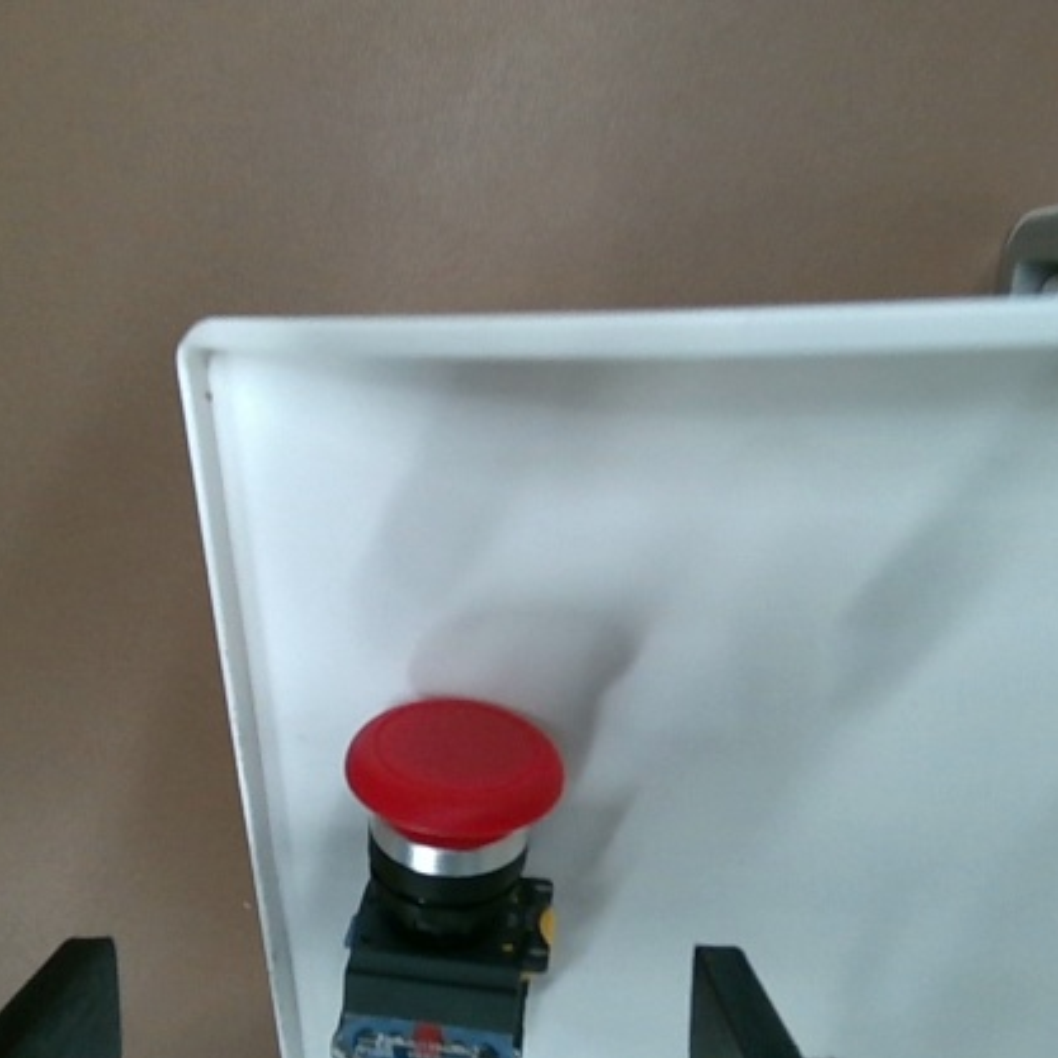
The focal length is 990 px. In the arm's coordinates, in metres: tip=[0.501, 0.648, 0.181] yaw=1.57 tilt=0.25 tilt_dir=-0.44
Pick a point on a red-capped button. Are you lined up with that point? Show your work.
Red-capped button: at (457, 772)
Going straight down, the gripper lands at: (424, 924)
Error right in the image: about 0.006 m
Error up in the image: about 0.027 m
Image right, in the arm's axes = (cos(yaw), sin(yaw)) = (cos(1.57), sin(1.57)) = (0.001, 1.000)
Image up, in the arm's axes = (-sin(yaw), cos(yaw)) = (-1.000, 0.001)
Move = error right * image right + error up * image up = 0.006 * (0.001, 1.000) + 0.027 * (-1.000, 0.001) = (-0.027, 0.006) m
Goal = tip + move = (0.501, 0.648) + (-0.027, 0.006) = (0.474, 0.654) m
Distance to move = sqrt((-0.027)^2 + 0.006^2) = 0.028 m
Lined up (within 0.02 m)? 0.028 >= 0.02, so no
